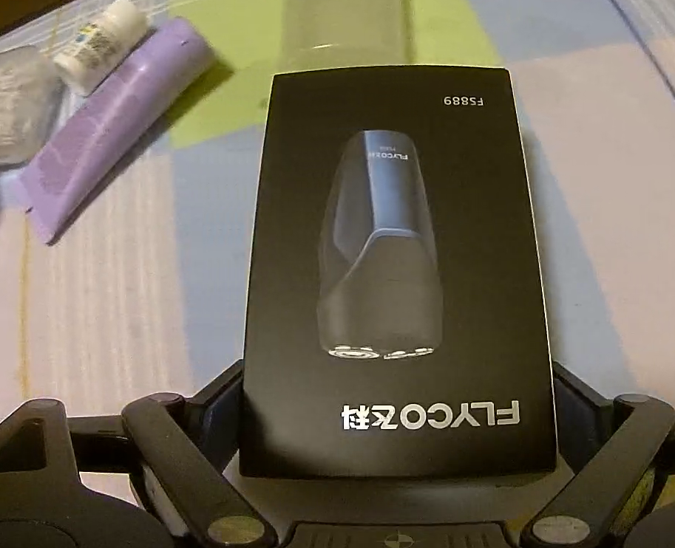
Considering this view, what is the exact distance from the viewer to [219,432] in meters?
0.11

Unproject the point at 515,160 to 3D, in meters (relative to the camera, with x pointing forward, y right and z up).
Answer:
(0.138, 0.046, 0.030)

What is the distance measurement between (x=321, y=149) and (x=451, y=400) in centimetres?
7.3

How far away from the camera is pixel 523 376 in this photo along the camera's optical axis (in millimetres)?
114

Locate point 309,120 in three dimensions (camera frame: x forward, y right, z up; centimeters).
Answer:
(14.9, -0.8, 4.2)

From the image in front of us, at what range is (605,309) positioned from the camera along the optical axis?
0.19 meters

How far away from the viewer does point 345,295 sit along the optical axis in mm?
124

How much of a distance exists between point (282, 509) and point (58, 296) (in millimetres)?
143

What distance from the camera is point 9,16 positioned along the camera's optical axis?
28.2cm

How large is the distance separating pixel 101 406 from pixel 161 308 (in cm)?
4.7

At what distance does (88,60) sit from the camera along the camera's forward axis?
0.24 meters

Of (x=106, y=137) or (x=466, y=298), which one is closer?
(x=466, y=298)

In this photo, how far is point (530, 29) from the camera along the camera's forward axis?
0.24 meters

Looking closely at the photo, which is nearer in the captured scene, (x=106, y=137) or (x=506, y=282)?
(x=506, y=282)

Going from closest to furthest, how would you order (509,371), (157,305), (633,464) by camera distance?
(633,464) → (509,371) → (157,305)

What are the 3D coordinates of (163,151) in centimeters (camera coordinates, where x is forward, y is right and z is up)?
(23.8, -8.0, 5.5)

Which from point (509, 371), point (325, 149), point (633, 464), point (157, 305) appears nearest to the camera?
point (633, 464)

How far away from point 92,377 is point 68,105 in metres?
0.14

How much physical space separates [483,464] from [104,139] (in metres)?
0.20

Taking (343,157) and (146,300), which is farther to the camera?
(146,300)

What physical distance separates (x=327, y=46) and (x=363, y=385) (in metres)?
0.18

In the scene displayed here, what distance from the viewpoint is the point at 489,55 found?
9.32 inches

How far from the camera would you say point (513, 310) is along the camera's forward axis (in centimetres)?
12.1
